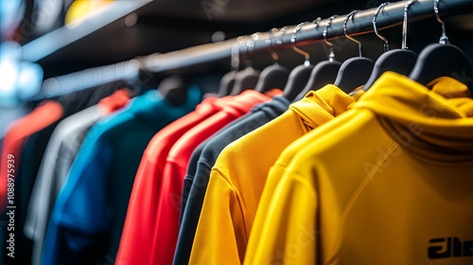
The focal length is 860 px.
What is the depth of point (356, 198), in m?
1.40
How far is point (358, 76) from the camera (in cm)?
161.9
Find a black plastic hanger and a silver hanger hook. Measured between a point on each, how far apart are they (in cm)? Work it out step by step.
Black plastic hanger: pixel (322, 67), depth ≈ 169.8 cm
Silver hanger hook: pixel (348, 36), depth ≈ 171.8 cm
Gap in the image plane ≈ 8.4 cm
Depth gap = 171.8 - 169.8 = 2.0 cm
Straight-line distance = sqrt(gap in the image plane^2 + depth gap^2) = sqrt(8.4^2 + 2.0^2) = 8.6 cm
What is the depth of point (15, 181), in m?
2.51
